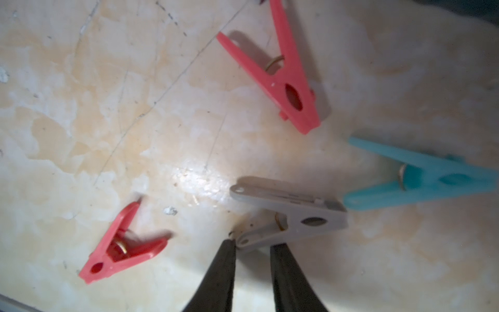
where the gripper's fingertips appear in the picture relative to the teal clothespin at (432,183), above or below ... below
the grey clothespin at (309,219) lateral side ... right
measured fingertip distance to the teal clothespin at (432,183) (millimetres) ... 87
